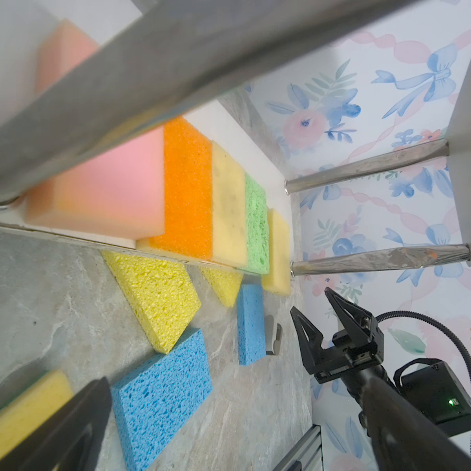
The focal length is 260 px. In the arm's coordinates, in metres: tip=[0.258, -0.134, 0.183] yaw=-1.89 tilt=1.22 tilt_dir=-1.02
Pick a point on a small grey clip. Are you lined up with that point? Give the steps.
Small grey clip: at (272, 340)
Spot straight below the gripper: (16, 366)
Gap right in the picture ≈ 0.387 m
Gap up in the picture ≈ 0.010 m
Picture right, in the arm's axes = (cos(yaw), sin(yaw)) = (cos(-1.89), sin(-1.89)) = (-0.314, -0.949)
Picture up, in the arm's axes = (-sin(yaw), cos(yaw)) = (0.949, -0.314)
Move = gap right × picture right + gap up × picture up = 0.387 × (-0.314, -0.949) + 0.010 × (0.949, -0.314) = (-0.112, -0.370) m
Target = tip + move = (0.258, -0.134) + (-0.112, -0.370) = (0.146, -0.504) m
Length of the move = √((-0.112)² + (-0.370)²) = 0.387 m
Lined up (within 0.02 m)? 0.387 ≥ 0.02, so no
